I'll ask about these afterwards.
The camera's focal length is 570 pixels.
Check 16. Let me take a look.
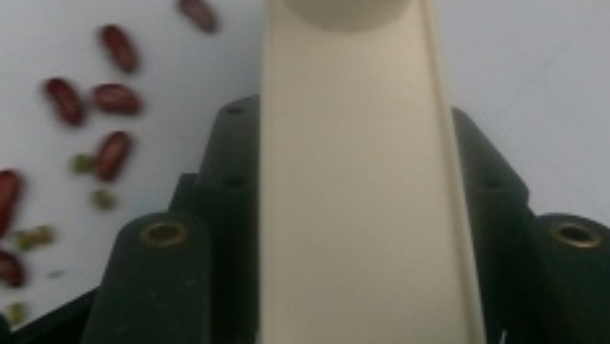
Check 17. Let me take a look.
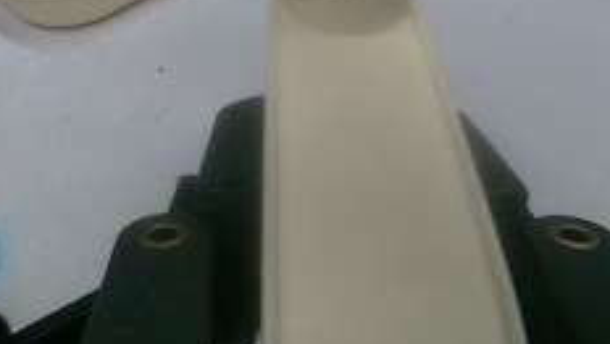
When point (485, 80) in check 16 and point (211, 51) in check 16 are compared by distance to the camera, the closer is point (211, 51) in check 16.
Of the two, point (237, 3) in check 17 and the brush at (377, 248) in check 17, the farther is point (237, 3) in check 17.
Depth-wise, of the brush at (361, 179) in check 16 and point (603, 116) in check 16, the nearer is the brush at (361, 179) in check 16.
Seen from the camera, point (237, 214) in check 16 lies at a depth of 0.082 m.
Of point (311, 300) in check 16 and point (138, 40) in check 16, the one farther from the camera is point (138, 40) in check 16.
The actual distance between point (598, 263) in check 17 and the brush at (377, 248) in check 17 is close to 0.026 m.
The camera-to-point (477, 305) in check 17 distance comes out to 0.070 m.
